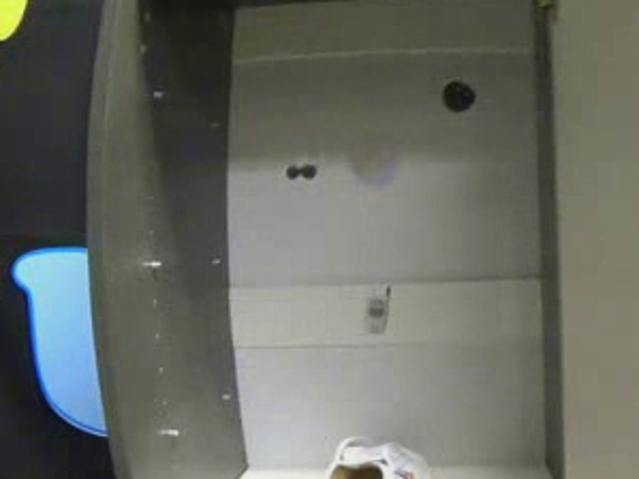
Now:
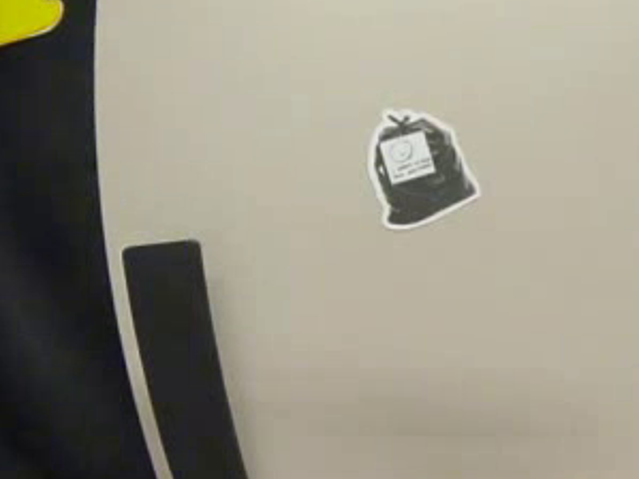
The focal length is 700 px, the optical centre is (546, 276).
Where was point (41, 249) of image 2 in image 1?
out of view
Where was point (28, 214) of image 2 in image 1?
out of view
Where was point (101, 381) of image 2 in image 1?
out of view
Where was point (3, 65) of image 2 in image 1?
out of view
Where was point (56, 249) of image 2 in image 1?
out of view
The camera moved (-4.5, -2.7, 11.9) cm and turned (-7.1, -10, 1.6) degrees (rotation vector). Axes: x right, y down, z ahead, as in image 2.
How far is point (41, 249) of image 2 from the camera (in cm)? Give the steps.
Match in image 1: out of view, so can't triangulate
Depth ≈ 70.2 cm
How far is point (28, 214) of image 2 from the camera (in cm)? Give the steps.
Match in image 1: out of view, so can't triangulate
Depth ≈ 69.6 cm
